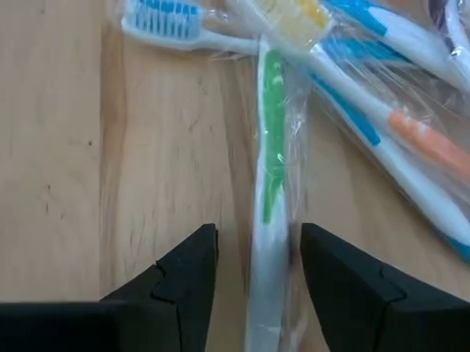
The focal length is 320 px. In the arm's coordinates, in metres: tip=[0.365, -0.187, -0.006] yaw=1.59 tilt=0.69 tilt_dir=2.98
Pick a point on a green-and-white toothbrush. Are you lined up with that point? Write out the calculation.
Green-and-white toothbrush: at (272, 147)
Spot straight below the gripper: (256, 234)
Gap right in the image ≈ 0.004 m
Gap up in the image ≈ 0.027 m
Image right, in the arm's axes = (cos(yaw), sin(yaw)) = (cos(1.59), sin(1.59)) = (-0.019, 1.000)
Image up, in the arm's axes = (-sin(yaw), cos(yaw)) = (-1.000, -0.019)
Move = gap right · image right + gap up · image up = 0.004 · (-0.019, 1.000) + 0.027 · (-1.000, -0.019) = (-0.027, 0.003) m
Target = tip + move = (0.365, -0.187) + (-0.027, 0.003) = (0.338, -0.184) m
Distance to move = √((-0.027)² + 0.003²) = 0.027 m
Lined up (within 0.02 m)? 0.027 ≥ 0.02, so no
